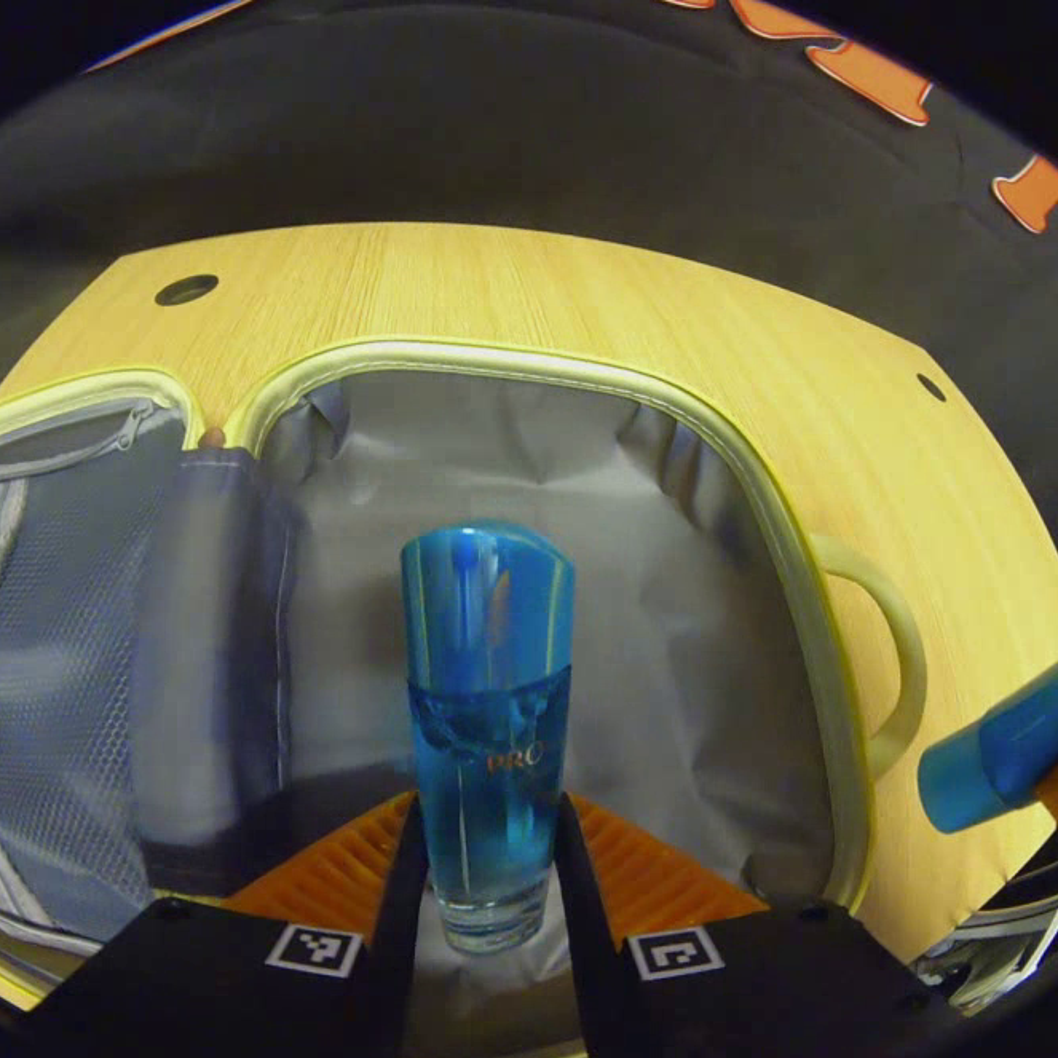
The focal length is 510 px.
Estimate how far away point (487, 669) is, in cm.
10.2
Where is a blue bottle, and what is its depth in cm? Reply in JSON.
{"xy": [485, 572], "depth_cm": 9.8}
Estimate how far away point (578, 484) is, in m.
0.259
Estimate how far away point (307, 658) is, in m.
0.196
